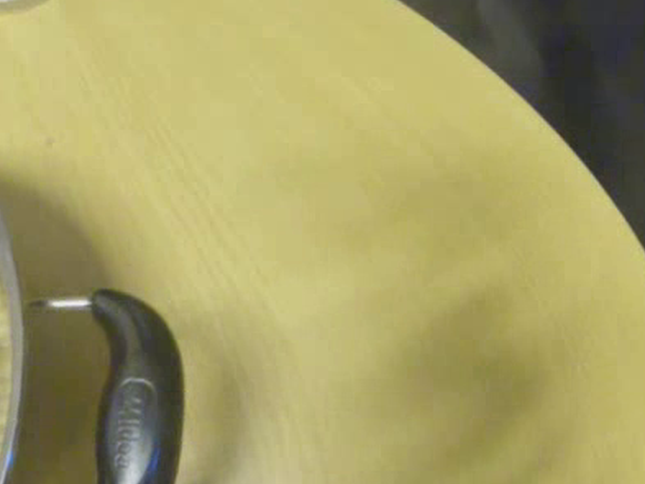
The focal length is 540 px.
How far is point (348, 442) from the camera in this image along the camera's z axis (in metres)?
0.184

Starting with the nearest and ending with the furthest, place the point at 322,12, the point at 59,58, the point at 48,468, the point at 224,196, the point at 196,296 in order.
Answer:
1. the point at 48,468
2. the point at 196,296
3. the point at 224,196
4. the point at 59,58
5. the point at 322,12

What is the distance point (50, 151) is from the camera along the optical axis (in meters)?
0.244

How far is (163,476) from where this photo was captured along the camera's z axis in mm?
110

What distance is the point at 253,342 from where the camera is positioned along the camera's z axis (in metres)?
0.200

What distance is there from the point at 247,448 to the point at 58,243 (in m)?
0.131

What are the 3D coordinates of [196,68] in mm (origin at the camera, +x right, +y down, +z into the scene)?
(-62, -115, 289)

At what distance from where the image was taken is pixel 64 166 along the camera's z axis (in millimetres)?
239

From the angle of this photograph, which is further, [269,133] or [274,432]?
[269,133]

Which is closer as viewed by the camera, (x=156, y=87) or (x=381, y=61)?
(x=156, y=87)

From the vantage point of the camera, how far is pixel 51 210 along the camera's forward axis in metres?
0.222

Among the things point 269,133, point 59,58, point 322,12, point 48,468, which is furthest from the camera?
point 322,12

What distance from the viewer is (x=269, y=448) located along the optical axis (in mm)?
178

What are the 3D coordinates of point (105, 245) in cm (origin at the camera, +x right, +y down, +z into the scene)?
(-9.4, 0.1, 21.5)

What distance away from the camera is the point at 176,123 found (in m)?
0.261

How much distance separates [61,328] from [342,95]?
20.1 centimetres

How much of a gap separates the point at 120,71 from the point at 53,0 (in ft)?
0.448

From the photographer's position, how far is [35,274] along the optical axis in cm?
20.3

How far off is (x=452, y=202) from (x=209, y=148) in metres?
0.121

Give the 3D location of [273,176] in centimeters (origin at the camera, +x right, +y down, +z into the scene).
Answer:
(-2.1, -3.4, 24.6)

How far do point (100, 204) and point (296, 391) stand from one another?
130 mm

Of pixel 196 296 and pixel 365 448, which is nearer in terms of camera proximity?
pixel 365 448

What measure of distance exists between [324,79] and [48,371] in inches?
8.95
